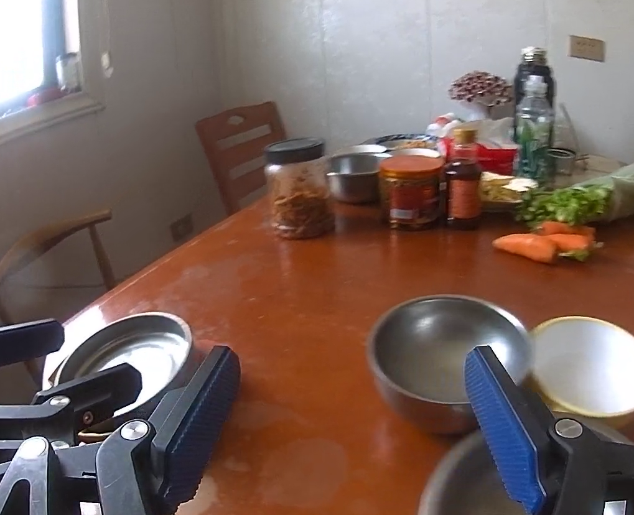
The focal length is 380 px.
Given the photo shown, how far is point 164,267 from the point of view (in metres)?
0.55

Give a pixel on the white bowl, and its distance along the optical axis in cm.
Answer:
(589, 372), 25.2 cm

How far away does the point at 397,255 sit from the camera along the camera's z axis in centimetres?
50.2

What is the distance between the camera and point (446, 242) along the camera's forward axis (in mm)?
519

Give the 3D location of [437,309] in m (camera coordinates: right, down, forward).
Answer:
(0.095, 0.042, 0.295)

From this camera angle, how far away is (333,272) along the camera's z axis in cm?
48.3

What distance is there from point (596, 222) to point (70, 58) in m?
1.39

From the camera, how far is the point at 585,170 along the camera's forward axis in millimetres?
768

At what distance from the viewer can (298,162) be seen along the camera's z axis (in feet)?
1.74

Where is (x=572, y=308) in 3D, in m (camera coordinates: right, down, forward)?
(0.275, 0.057, 0.349)

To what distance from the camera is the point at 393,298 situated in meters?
0.41

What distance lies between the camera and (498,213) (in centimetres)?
58.6

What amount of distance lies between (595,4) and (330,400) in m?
1.31

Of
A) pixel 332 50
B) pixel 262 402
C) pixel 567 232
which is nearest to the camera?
pixel 262 402

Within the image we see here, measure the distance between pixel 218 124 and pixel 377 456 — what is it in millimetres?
1214

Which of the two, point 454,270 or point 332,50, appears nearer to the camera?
point 454,270

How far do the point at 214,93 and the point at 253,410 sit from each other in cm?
147.6

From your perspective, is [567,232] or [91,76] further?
[91,76]
